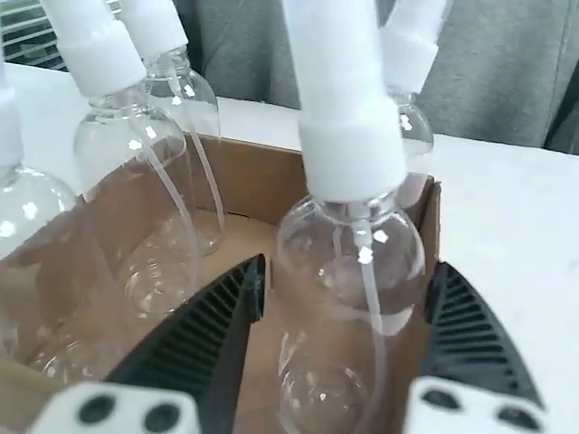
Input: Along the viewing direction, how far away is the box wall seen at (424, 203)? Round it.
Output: Its depth is about 20 cm.
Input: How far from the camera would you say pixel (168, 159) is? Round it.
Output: Looks like 16 cm.
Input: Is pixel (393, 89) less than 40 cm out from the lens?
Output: yes
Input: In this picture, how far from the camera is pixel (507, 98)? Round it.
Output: 37 cm or so.
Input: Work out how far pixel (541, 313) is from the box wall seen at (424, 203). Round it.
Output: I'd say 9 cm.
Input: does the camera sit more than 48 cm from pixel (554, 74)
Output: no
